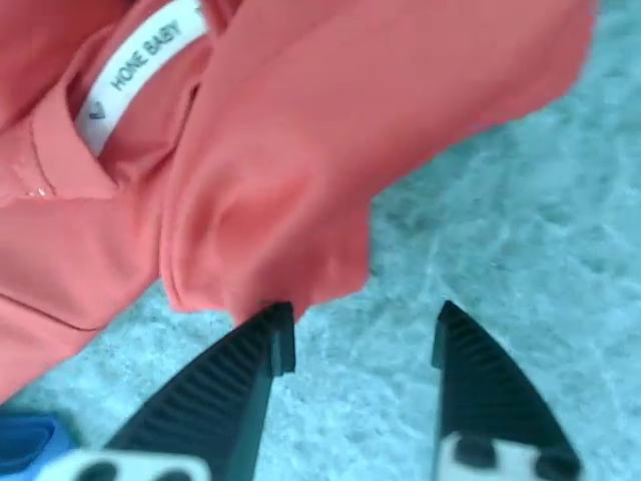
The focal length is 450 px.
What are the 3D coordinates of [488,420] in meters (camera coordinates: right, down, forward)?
(0.032, 0.033, 0.084)

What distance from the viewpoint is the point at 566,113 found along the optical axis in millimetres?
138

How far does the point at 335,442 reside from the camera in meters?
0.189

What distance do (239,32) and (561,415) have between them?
0.183 metres

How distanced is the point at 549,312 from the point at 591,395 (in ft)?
0.147

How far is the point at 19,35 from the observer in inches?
4.54

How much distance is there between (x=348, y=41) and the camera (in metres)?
0.114

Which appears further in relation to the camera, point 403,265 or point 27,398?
point 27,398

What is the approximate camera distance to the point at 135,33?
12.2cm

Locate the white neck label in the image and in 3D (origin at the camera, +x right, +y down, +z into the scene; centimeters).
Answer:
[140,65], at (-4.9, -4.8, 12.5)

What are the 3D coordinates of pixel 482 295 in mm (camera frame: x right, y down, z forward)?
(58, 19, 162)

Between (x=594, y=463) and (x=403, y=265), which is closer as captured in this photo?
(x=403, y=265)

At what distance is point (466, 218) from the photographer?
0.495 ft

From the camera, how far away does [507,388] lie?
0.308ft

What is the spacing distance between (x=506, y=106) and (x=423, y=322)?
0.260 feet

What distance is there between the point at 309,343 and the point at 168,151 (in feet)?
0.278

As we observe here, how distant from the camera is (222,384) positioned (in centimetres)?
9.8

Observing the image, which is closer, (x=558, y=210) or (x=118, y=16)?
(x=118, y=16)
